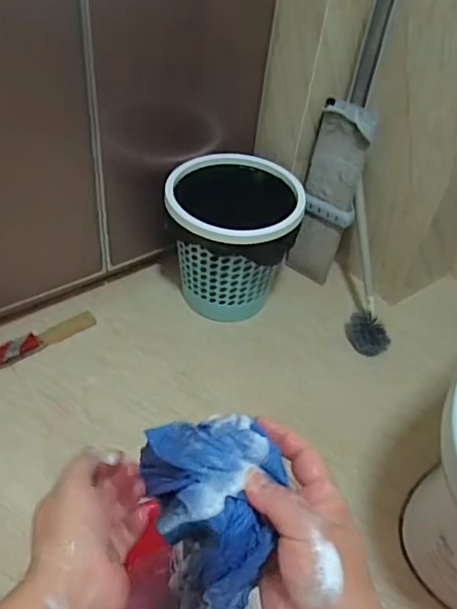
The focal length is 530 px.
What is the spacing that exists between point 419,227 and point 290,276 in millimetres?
309

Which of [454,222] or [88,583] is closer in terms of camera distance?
[88,583]

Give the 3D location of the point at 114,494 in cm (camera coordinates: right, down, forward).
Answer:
(-9.2, 15.3, 42.2)

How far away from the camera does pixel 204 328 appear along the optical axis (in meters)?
1.123

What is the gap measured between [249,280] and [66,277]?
390 mm

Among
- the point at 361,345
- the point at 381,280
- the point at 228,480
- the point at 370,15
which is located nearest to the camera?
the point at 228,480

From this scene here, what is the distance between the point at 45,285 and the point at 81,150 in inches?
11.18

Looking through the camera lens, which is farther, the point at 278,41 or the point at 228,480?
the point at 278,41

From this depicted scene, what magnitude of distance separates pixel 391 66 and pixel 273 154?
283 mm

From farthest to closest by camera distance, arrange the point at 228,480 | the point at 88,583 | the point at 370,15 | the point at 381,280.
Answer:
the point at 381,280 → the point at 370,15 → the point at 228,480 → the point at 88,583

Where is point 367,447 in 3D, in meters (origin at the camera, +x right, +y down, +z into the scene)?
(0.248, 0.256, 0.938)

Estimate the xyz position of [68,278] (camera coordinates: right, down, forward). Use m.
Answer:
(-0.340, -0.054, 1.118)

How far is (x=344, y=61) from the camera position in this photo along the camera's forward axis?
39.64 inches

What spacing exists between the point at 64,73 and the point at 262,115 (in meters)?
0.404

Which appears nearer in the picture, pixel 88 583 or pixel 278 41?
pixel 88 583

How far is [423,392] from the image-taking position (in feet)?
3.312

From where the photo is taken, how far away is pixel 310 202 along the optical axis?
1.122m

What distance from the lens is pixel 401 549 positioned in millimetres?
835

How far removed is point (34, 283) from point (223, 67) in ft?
2.611

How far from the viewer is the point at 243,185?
1075 millimetres

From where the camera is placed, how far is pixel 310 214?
1.131 meters

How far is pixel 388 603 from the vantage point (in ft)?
2.672

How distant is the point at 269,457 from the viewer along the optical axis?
0.349 metres
